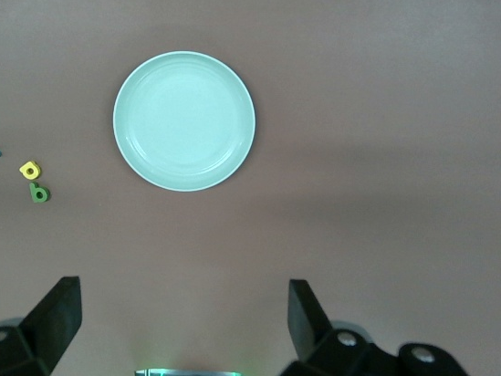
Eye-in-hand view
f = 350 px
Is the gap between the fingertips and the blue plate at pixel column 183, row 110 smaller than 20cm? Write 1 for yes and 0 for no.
0
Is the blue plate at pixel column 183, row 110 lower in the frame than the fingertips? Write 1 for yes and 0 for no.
0
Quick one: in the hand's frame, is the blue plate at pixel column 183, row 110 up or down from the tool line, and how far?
8.7cm up
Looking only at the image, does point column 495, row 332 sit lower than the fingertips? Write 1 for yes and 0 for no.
1
